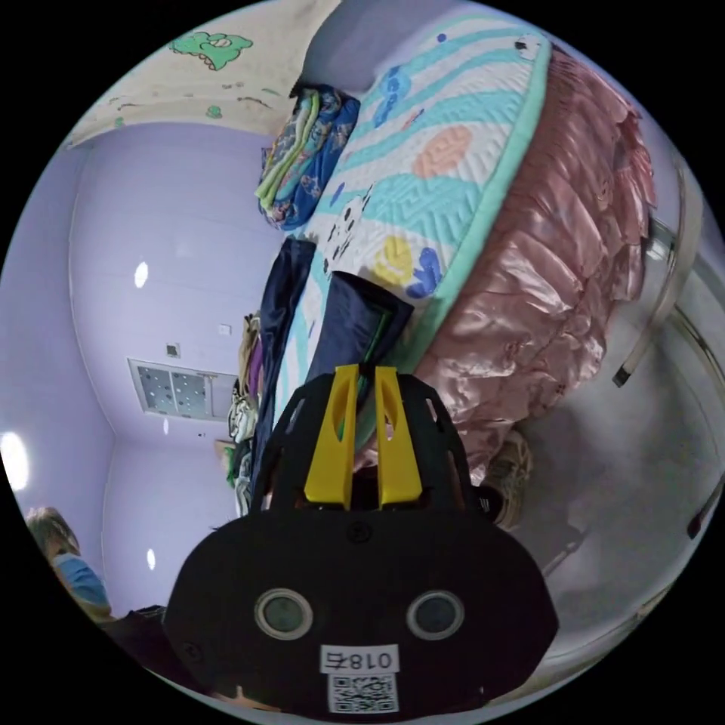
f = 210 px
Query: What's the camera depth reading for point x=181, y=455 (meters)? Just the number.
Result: 2.30
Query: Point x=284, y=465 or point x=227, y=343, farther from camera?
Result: point x=227, y=343
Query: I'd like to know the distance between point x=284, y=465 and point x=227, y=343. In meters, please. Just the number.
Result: 2.19
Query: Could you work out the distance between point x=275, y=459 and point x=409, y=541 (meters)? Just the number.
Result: 0.05
